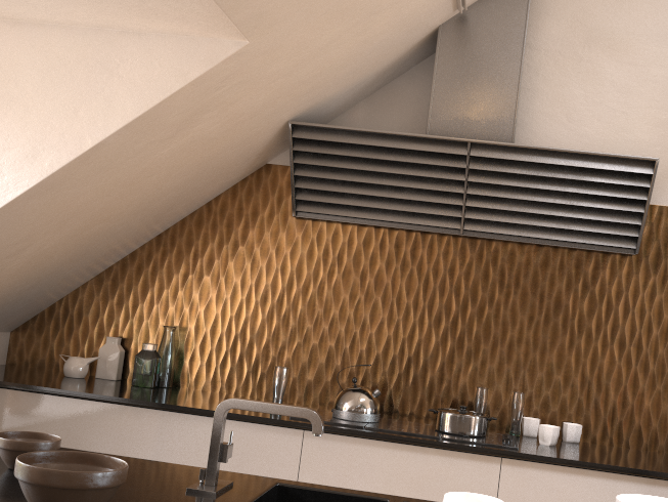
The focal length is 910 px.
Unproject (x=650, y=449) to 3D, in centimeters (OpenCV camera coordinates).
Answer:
(136, 85, 382)

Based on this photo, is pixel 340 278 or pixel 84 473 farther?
pixel 340 278

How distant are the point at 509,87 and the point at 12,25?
1.92 metres

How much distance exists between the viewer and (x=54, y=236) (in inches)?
140

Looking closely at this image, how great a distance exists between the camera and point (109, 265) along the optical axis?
14.1ft

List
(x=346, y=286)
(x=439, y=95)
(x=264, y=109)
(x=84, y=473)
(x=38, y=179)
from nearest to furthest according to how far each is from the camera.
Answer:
1. (x=84, y=473)
2. (x=38, y=179)
3. (x=264, y=109)
4. (x=439, y=95)
5. (x=346, y=286)

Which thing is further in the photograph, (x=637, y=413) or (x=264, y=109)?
(x=637, y=413)

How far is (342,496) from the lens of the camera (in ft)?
7.54

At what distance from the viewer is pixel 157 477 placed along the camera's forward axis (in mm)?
2232

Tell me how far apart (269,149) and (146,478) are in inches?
82.9

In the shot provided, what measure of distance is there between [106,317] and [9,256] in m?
0.87

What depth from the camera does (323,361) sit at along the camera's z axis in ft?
13.4

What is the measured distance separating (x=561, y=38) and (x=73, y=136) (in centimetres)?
221

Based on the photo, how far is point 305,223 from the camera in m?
4.17

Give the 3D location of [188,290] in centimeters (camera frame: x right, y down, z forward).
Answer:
(-67, 18, 423)

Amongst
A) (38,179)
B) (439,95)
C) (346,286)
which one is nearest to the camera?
(38,179)

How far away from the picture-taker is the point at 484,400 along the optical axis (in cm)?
383

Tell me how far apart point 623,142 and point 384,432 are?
66.2 inches

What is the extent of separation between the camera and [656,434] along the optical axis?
12.6 ft

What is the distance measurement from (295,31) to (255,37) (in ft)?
0.61

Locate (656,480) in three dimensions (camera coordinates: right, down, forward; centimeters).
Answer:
(118, 84, 325)

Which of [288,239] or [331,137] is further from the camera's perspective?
[288,239]

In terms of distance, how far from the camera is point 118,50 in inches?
119
